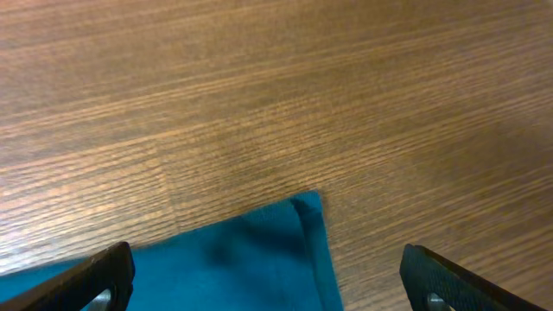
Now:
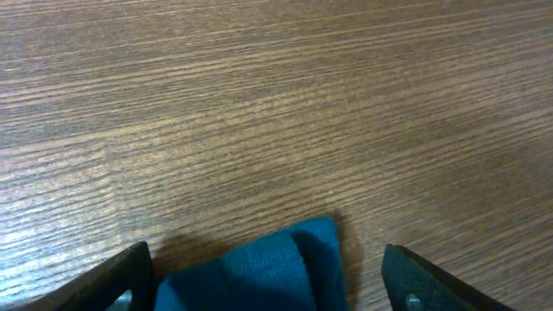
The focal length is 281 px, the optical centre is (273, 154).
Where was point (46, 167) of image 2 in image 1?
[117, 161]
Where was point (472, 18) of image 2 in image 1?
[435, 33]
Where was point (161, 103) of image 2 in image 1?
[193, 112]
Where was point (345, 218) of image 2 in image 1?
[329, 192]
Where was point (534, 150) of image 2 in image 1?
[478, 139]
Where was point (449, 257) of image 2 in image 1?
[406, 219]
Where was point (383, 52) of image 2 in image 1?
[361, 65]
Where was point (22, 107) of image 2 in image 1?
[97, 119]
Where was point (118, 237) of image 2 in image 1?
[170, 208]
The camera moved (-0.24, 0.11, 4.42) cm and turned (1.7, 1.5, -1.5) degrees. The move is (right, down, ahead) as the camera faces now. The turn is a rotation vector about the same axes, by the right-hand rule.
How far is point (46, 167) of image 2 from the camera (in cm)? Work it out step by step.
In image 1: (117, 161)
Lens distortion: small
Without the rotation = (117, 161) rotated by (-1.7, -1.5, 1.5) degrees = (107, 165)
Shift in x = 107 - 46 = 61 px
Pixels from centre = 107 - 273 = -166 px
Depth = (focal length * move right - pixels from centre * move ahead) / shift = (281 * (-0.24) - (-166) * 4.42) / 61 = (-67.44 - (-733.72)) / 61 = 666.28 / 61 = 10.9 cm
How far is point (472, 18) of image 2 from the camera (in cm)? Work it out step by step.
In image 1: (435, 33)
Lens distortion: small
Without the rotation = (435, 33) rotated by (-1.7, -1.5, 1.5) degrees = (426, 48)
Shift in x = 426 - 472 = -46 px
Pixels from centre = 426 - 273 = 153 px
Depth = (focal length * move right - pixels from centre * move ahead) / shift = (281 * (-0.24) - 153 * 4.42) / (-46) = (-67.44 - 676.26) / (-46) = -743.7 / (-46) = 16.2 cm
